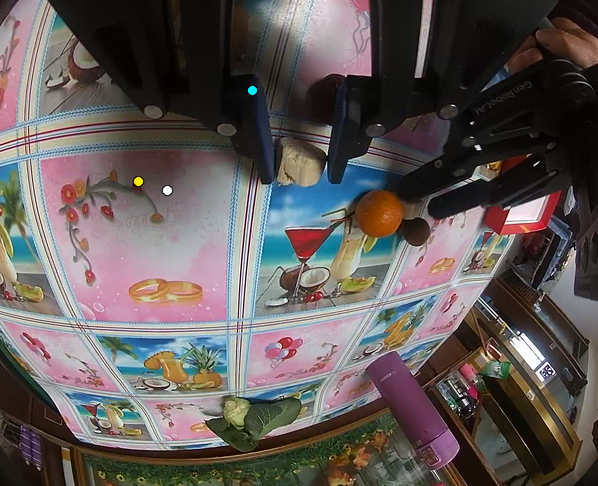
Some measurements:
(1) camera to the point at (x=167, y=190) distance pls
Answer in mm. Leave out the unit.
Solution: 116
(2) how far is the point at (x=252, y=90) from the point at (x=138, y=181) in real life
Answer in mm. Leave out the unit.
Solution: 83
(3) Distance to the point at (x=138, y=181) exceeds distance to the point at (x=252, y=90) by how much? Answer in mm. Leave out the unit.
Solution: 42
